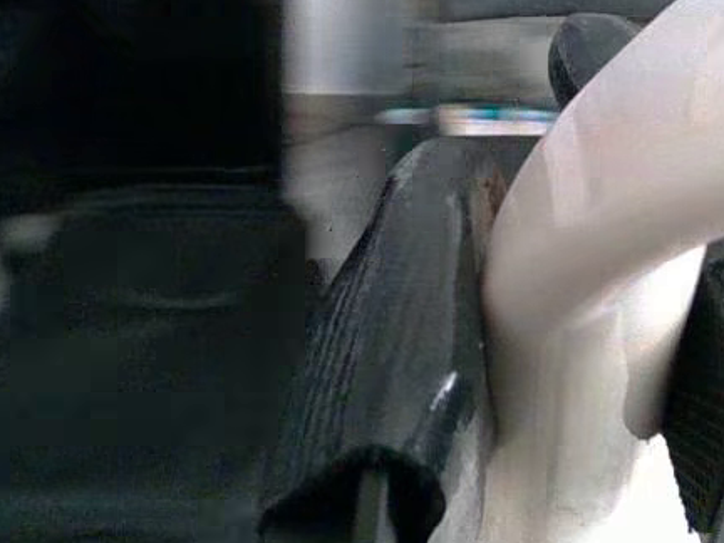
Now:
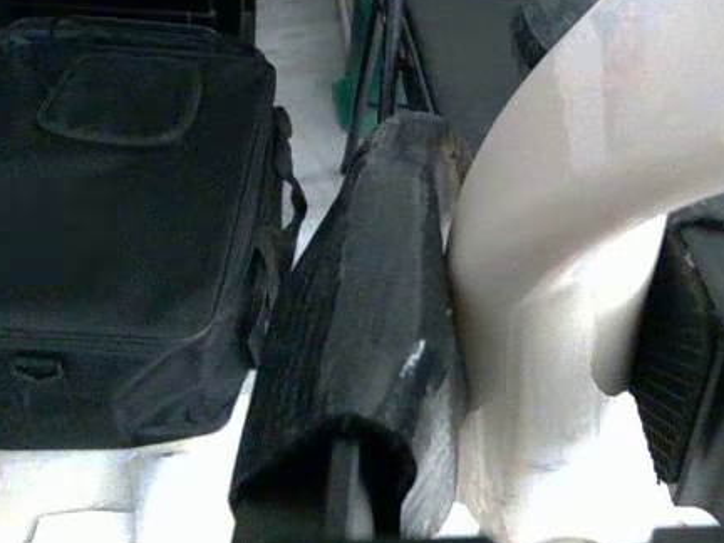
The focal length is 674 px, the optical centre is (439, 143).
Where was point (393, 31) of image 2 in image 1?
hidden
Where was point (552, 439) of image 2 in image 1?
moved
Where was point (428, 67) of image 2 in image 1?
hidden
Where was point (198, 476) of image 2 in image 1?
out of view
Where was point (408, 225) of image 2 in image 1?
on the gripper
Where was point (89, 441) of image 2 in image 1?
out of view
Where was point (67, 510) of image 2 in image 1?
out of view
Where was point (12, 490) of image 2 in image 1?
out of view
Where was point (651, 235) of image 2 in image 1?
on the gripper
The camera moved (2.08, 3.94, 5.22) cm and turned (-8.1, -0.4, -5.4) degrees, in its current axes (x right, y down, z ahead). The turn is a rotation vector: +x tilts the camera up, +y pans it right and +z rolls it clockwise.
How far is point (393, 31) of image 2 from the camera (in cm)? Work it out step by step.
In image 1: hidden, so can't triangulate
Estimated depth ≈ 74.3 cm
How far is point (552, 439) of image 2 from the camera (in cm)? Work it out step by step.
In image 1: it moved, so can't triangulate
Estimated depth ≈ 7.2 cm
